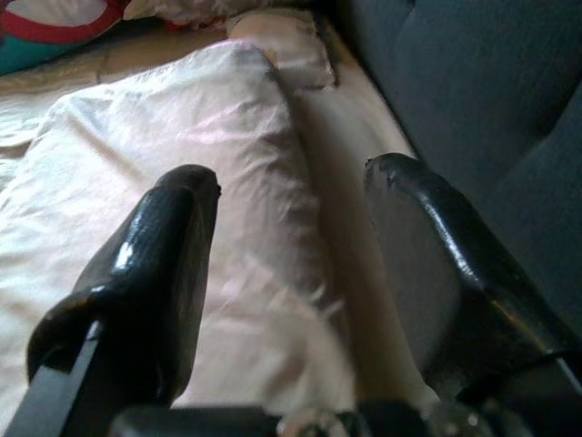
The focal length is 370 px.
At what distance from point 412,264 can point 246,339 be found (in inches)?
7.36

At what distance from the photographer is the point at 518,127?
278 millimetres

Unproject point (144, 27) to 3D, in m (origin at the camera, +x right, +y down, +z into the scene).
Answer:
(-0.343, -0.434, 0.852)

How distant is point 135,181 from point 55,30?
0.620 m

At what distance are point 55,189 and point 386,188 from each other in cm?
43.5

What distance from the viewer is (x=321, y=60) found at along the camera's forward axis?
0.659 m

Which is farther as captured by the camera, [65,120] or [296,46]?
[296,46]

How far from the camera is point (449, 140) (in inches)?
15.24

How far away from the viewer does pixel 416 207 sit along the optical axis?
69 mm

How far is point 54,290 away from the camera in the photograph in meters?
0.309

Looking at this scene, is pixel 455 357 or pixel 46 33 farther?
pixel 46 33

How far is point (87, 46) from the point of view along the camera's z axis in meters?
0.844

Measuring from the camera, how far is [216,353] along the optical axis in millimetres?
237

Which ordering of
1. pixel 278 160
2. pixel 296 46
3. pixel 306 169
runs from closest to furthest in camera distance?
pixel 278 160 → pixel 306 169 → pixel 296 46

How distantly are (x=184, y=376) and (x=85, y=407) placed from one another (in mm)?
19

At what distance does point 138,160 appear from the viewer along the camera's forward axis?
0.399 meters

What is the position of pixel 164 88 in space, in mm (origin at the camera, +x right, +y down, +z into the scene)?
(-172, -170, 494)

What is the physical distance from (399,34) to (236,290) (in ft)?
1.261

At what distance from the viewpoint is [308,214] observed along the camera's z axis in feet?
1.138

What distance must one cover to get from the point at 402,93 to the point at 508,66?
234 millimetres

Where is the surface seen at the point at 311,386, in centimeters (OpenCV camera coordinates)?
(1.1, 10.0, 22.0)

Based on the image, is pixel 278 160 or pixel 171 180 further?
pixel 278 160

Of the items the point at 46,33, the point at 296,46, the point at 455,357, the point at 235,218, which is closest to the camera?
the point at 455,357
